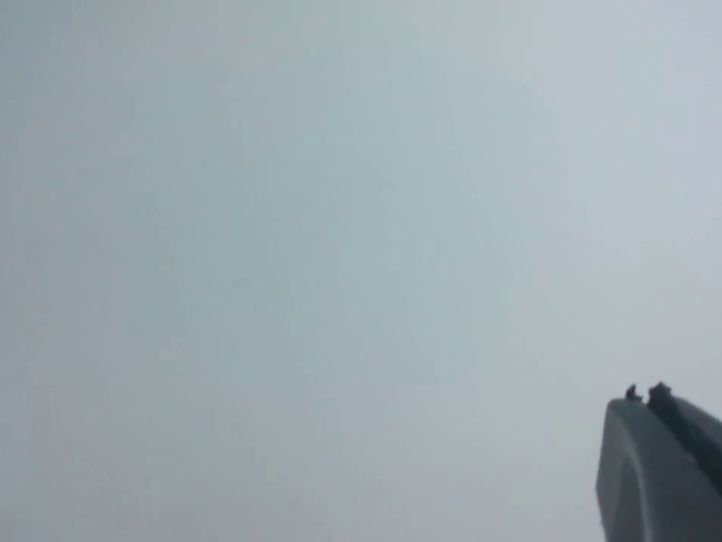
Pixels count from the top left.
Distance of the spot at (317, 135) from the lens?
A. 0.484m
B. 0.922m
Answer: A
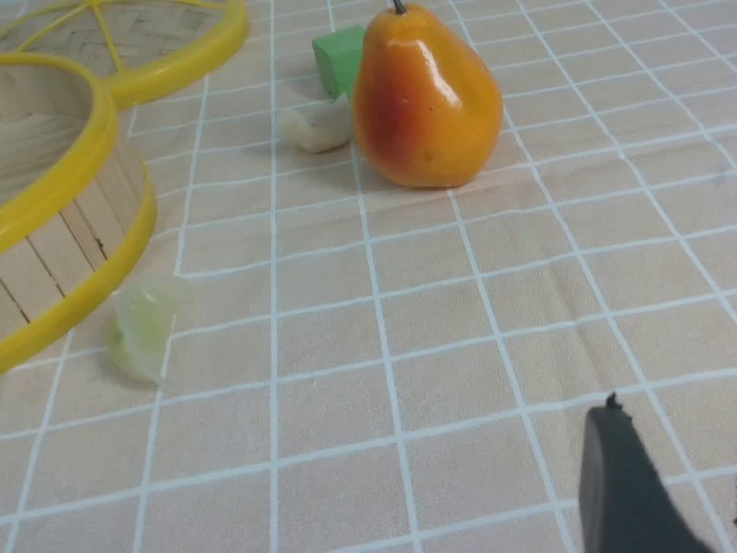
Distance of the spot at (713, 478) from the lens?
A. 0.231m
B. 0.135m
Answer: A
